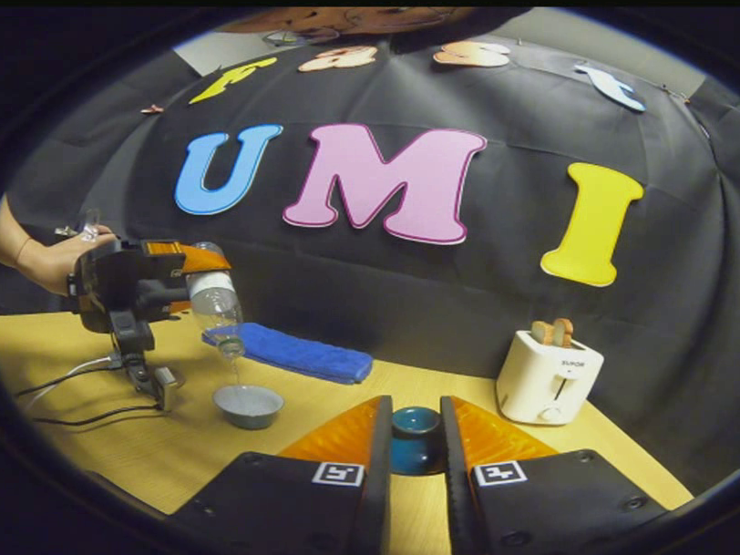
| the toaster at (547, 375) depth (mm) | 299 |
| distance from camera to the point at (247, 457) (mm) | 63 |
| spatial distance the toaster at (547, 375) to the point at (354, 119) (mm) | 654 |
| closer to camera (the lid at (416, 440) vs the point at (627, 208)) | lid at (416, 440) |
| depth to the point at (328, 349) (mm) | 547 |
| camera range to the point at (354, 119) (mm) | 502 |
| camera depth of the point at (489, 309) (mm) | 486 |
